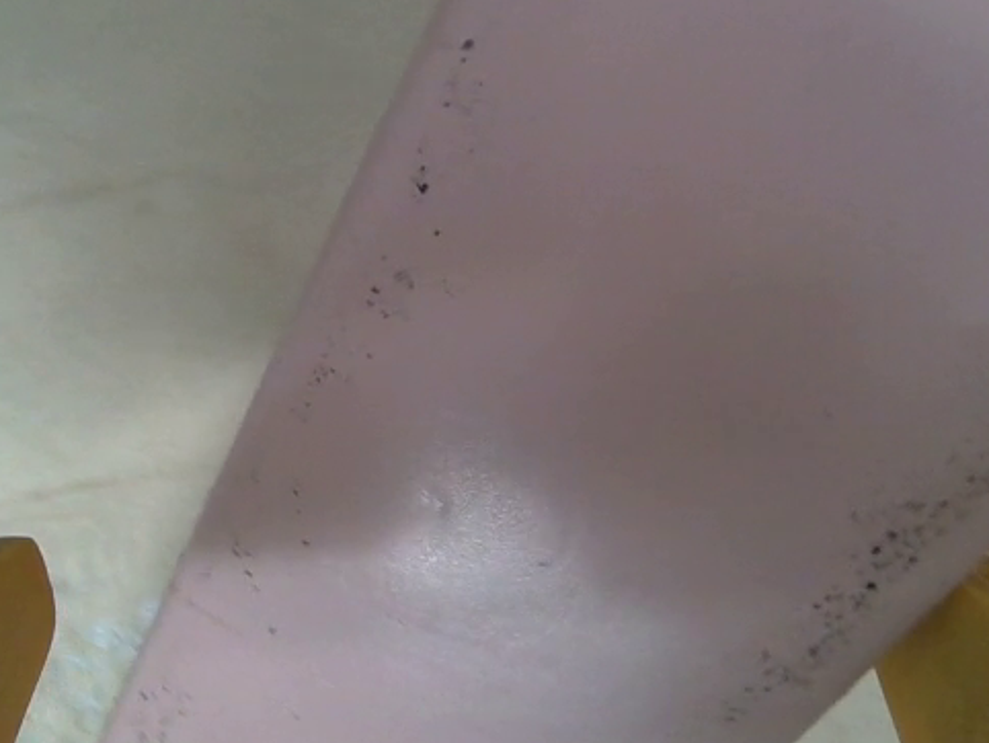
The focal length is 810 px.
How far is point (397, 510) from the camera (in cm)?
8.7
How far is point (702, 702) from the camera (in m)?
0.086
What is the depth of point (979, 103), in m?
0.067
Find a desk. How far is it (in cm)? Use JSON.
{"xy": [68, 212], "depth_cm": 12.2}
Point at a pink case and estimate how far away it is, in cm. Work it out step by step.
Position in the image: (663, 212)
Edges: (313, 276), (965, 574)
Size in pixels = sqrt((965 - 313)^2 + (574 - 276)^2) = 717 px
True size ≈ 7.1 cm
Depth = focal length * true size / size in pixels = 810 * 7.1 / 717 = 8.0 cm
